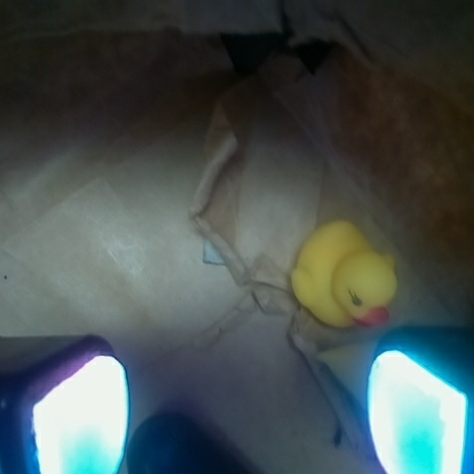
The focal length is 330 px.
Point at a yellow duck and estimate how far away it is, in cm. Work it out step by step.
Position in the image: (344, 282)
Endpoints: (304, 244), (388, 317)
Span in the image = √((388 − 304)² + (317 − 244)²) = 111 px
True span ≈ 3.4 cm
Distance from the camera = focal length × true span ÷ span in the image = 330 × 3.4 ÷ 111 = 10.1 cm
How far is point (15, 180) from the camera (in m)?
0.11
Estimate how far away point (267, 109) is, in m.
0.12
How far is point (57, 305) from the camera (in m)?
0.11
